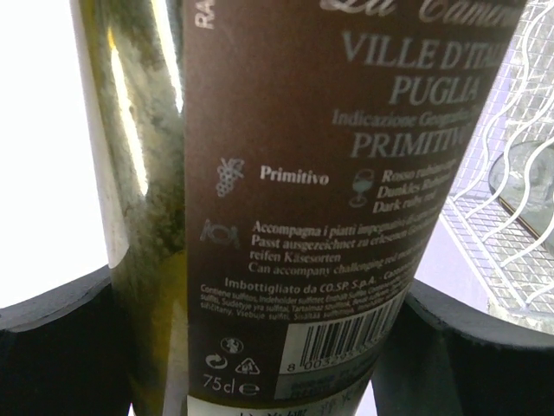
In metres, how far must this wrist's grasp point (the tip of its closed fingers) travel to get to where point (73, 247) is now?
0.477

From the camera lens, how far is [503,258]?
0.333m

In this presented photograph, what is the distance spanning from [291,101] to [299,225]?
1.8 cm

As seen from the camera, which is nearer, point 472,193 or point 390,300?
point 390,300

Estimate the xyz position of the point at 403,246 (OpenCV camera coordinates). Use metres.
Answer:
(0.022, 0.007, 0.066)

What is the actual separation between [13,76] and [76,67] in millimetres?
90

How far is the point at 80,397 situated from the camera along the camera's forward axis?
0.089m

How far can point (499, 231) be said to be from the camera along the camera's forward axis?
0.364 meters

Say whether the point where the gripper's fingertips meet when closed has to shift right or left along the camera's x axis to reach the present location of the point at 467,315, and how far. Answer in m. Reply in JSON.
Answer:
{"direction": "right", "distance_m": 0.050}

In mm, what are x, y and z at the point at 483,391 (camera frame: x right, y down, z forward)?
(35, 31, 62)

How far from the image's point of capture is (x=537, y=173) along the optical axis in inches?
15.50

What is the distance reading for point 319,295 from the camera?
64 millimetres

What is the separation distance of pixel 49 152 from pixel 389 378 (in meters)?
0.571

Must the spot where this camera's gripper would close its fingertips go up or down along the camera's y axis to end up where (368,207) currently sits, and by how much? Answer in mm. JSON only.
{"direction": "up", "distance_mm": 18}

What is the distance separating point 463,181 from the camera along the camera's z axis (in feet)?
1.424

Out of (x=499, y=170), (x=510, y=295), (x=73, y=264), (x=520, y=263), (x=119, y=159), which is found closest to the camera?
(x=119, y=159)

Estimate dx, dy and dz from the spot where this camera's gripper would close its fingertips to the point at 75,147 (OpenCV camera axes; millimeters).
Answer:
(-282, -105, 383)

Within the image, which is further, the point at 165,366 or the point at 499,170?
the point at 499,170

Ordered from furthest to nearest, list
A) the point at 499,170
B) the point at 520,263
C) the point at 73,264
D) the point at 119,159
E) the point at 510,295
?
1. the point at 73,264
2. the point at 499,170
3. the point at 520,263
4. the point at 510,295
5. the point at 119,159

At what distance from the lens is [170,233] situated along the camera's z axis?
0.061 meters

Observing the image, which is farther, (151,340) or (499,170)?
(499,170)

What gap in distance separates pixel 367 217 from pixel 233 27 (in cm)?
3.3

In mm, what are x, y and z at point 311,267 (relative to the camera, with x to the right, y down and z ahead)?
(6, 10, 61)

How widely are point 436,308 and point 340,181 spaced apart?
0.052 meters

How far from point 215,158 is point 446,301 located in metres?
0.072

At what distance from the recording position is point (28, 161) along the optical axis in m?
0.529

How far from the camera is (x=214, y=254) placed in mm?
60
